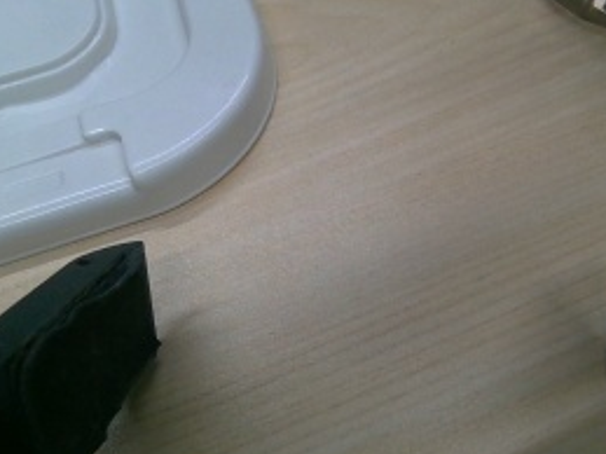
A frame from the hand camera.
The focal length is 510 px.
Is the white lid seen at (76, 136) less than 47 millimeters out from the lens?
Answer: No
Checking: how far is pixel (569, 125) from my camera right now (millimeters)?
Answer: 122
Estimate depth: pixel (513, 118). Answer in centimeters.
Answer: 12
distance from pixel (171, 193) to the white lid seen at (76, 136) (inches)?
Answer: 1
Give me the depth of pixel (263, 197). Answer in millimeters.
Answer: 118
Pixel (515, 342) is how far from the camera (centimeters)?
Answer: 10
